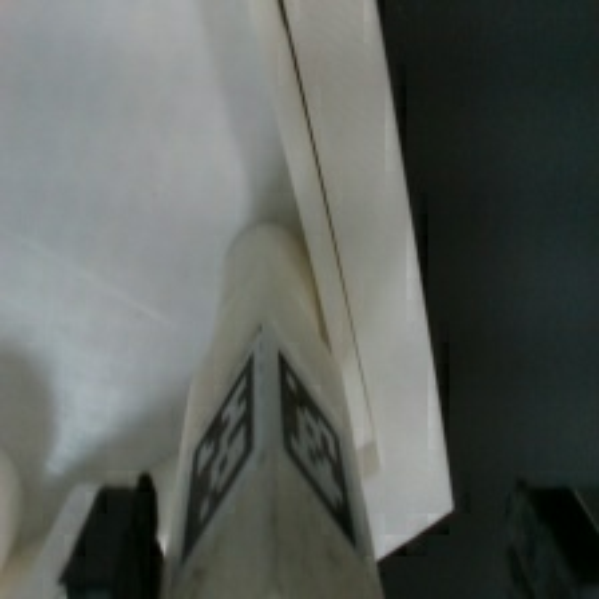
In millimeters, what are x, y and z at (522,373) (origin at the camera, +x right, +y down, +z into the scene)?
(83, 17, 161)

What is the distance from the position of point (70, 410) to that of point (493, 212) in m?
0.151

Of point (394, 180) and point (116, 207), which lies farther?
point (116, 207)

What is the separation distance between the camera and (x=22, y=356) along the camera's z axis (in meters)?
0.143

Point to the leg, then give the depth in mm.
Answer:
(268, 402), 70 mm

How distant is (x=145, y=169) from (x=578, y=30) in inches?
5.40

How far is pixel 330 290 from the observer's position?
0.116 m

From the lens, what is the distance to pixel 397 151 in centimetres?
10.8

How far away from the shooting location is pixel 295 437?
69 mm

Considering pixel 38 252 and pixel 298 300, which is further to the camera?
pixel 38 252

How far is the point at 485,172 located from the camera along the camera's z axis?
0.462 ft

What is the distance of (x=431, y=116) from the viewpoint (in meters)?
0.135

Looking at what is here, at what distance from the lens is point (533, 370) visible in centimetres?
16.1

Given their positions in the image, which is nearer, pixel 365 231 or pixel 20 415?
pixel 365 231

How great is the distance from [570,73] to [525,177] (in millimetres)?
22

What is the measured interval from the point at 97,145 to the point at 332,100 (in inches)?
2.89

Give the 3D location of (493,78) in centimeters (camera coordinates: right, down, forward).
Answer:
(6.0, -3.8, 13.4)

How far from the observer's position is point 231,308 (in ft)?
0.329
